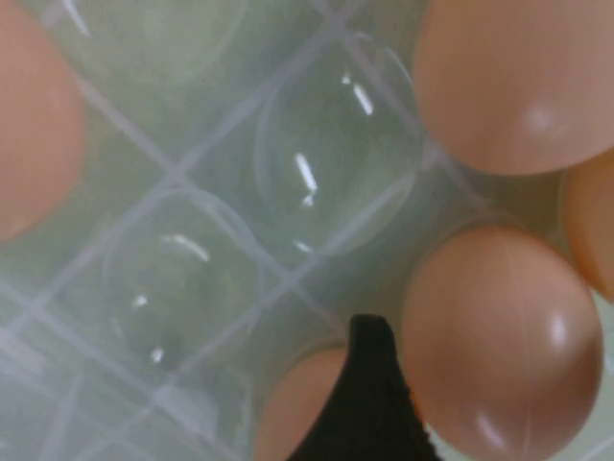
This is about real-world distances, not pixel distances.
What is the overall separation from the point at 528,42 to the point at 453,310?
0.058m

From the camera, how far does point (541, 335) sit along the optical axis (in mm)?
124

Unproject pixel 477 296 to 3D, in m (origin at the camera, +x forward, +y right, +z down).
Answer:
(0.128, 0.037, 0.013)

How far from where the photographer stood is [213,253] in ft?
0.507

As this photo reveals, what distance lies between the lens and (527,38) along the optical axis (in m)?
0.101

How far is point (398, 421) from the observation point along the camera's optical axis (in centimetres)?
7.3

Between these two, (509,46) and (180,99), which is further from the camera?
(180,99)

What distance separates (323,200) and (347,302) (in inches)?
1.22

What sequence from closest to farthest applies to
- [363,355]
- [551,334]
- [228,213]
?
1. [363,355]
2. [551,334]
3. [228,213]

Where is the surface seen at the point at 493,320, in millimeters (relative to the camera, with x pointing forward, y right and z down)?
(126, 40, 18)

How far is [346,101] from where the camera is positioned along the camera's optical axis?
0.140m

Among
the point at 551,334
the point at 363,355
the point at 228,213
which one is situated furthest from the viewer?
the point at 228,213

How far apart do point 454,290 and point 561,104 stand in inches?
1.83

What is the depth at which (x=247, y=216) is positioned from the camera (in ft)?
0.495

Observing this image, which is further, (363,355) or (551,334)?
(551,334)

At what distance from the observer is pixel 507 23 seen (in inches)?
4.00

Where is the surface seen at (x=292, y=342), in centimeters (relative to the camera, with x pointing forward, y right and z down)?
(16.7, -0.5, 3.1)

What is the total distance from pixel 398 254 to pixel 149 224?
0.066 meters

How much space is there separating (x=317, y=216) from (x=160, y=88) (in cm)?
4.9

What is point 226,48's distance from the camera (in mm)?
135

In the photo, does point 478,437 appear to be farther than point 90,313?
No

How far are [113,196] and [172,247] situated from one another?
0.77 inches

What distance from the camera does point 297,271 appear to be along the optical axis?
15.8 cm
